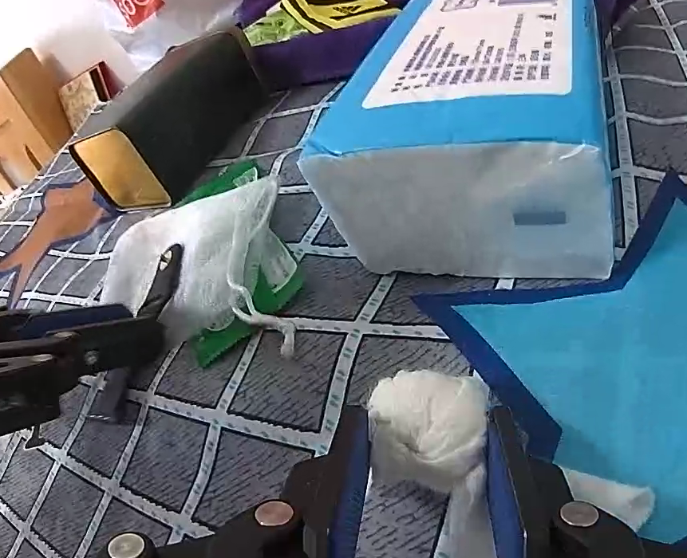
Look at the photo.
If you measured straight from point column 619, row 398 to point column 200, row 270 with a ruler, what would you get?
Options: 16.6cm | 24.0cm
16.6cm

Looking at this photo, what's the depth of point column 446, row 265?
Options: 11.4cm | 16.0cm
16.0cm

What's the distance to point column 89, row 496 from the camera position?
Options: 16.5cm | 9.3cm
16.5cm

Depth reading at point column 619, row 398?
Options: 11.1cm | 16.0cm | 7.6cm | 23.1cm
11.1cm

